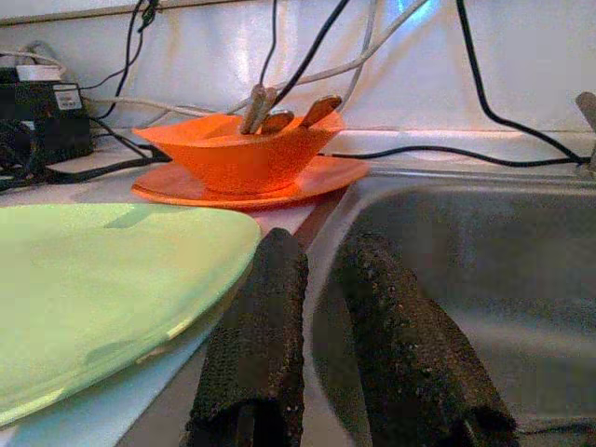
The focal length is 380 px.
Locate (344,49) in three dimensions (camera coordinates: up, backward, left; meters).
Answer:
(0.199, -0.441, -0.054)

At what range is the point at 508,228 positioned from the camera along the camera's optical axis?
1.254 ft

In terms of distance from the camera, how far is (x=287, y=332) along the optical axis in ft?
0.213

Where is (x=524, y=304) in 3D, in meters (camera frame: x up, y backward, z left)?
(-0.094, -0.401, -0.245)

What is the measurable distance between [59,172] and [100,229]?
22.6cm

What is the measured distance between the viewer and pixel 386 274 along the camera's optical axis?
0.255ft

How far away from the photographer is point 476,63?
36.0 centimetres

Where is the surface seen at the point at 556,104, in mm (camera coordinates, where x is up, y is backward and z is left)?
(127, -417, -290)

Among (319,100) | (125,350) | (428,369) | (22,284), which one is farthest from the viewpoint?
(319,100)

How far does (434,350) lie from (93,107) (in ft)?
2.178

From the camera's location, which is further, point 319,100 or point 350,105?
point 350,105

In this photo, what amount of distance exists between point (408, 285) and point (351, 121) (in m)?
0.437

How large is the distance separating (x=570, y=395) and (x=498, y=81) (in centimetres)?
33.5

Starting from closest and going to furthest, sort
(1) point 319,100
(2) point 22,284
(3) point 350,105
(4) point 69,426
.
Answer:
1. (4) point 69,426
2. (2) point 22,284
3. (1) point 319,100
4. (3) point 350,105

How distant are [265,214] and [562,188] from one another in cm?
29.4

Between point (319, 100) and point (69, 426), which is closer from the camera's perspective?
point (69, 426)

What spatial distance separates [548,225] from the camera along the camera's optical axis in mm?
373

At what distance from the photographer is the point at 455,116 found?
1.478 feet

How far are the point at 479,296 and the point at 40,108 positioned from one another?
61.3cm

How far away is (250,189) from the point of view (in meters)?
0.329

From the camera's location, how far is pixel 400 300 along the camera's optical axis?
72mm

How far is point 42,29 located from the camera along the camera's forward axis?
590mm
